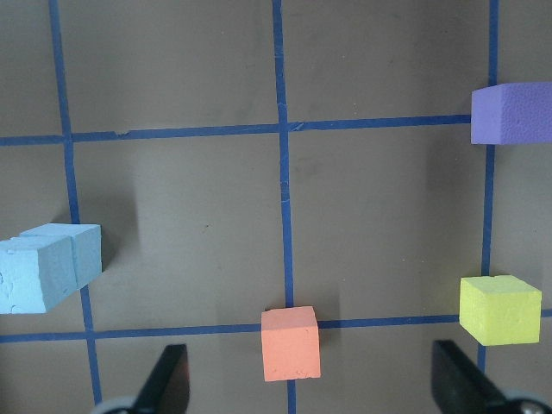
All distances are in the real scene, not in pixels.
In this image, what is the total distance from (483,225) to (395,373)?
21.0cm

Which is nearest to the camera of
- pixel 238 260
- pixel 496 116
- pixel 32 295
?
pixel 32 295

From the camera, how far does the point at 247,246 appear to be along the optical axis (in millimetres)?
472

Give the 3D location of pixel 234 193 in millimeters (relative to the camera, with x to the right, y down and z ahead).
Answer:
(-50, -15, 462)

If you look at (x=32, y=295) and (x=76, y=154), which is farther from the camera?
(x=76, y=154)

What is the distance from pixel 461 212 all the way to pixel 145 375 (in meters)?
0.43

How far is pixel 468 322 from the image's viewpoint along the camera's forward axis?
459 millimetres

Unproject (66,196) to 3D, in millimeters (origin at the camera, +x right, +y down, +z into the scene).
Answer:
(-243, -13, 463)

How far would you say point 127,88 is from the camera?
444mm

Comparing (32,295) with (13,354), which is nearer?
(32,295)

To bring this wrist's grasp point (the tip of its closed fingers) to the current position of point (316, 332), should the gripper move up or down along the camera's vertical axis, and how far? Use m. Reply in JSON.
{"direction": "down", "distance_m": 0.075}

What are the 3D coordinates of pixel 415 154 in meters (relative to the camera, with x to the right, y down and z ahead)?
(0.156, -0.059, 0.456)

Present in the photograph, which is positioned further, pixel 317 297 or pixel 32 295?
pixel 317 297

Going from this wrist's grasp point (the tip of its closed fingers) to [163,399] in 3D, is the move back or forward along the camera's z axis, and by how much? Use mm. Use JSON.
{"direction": "back", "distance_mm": 45}

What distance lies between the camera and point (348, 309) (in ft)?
1.59

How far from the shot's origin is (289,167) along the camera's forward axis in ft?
1.50

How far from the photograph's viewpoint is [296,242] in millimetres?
472

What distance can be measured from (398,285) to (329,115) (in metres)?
0.22

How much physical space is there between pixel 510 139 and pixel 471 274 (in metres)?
0.17

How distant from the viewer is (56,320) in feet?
1.59

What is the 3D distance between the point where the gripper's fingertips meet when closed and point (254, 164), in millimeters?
318

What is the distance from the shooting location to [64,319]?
19.13 inches

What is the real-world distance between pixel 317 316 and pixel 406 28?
342 mm

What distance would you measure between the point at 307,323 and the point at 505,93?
0.999 ft

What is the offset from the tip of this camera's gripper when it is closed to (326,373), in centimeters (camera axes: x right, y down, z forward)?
(4.8, 14.9, 33.7)

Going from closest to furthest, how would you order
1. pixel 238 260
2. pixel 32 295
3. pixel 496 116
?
pixel 32 295 < pixel 496 116 < pixel 238 260

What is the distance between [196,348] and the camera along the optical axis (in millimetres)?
492
